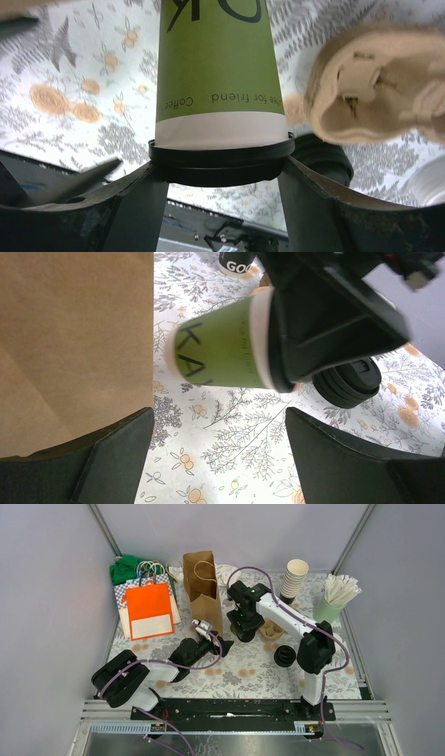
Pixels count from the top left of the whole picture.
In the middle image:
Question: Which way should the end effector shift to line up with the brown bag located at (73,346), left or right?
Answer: left

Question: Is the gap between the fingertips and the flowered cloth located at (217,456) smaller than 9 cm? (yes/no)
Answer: No.

